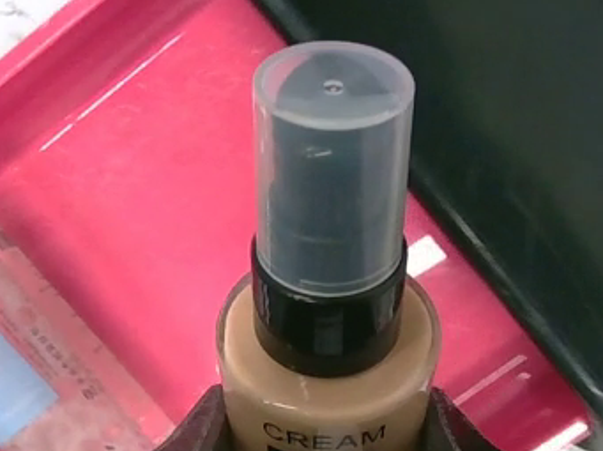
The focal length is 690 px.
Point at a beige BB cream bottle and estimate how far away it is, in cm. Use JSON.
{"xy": [329, 338], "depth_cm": 10.1}
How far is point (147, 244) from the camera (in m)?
0.212
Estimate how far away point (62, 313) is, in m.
0.194
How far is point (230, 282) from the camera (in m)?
0.216
